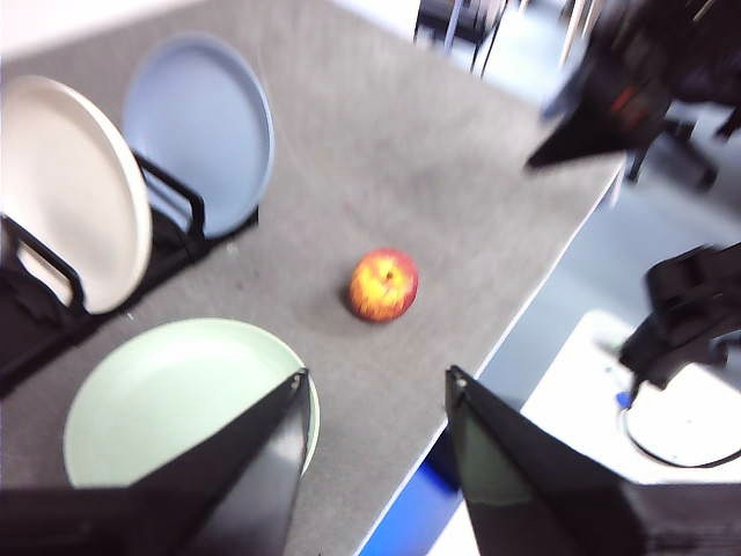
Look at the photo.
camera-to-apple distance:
52 centimetres.
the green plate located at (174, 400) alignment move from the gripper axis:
Left 18 centimetres; down 19 centimetres.
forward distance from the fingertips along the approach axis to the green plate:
30 centimetres.
